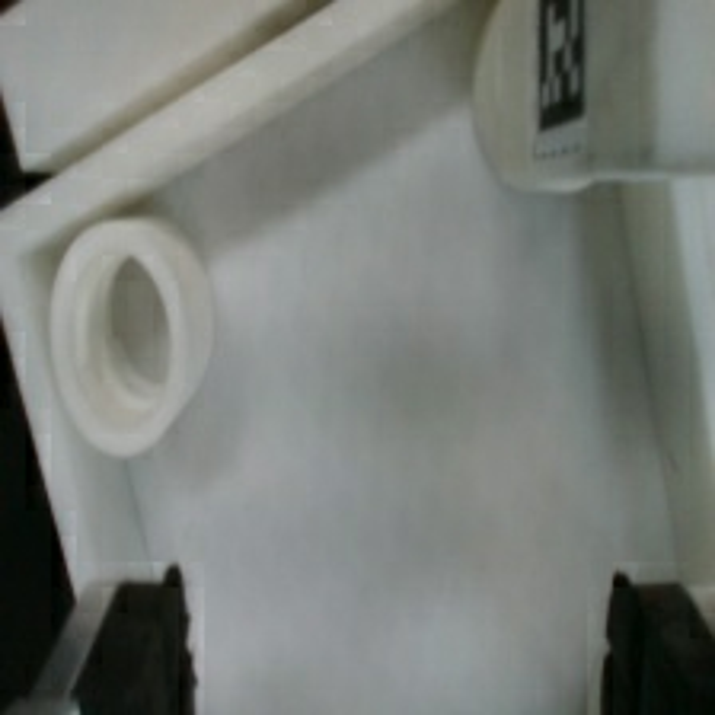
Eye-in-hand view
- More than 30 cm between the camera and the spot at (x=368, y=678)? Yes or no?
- No
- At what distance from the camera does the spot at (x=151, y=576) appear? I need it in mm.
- 153 mm
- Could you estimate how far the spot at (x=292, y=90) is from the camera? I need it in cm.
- 12.8 cm
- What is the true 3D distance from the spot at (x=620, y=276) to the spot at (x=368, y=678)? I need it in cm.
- 10.1 cm
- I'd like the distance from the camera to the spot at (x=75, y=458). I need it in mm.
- 130 mm
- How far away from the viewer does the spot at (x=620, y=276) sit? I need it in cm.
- 14.6 cm
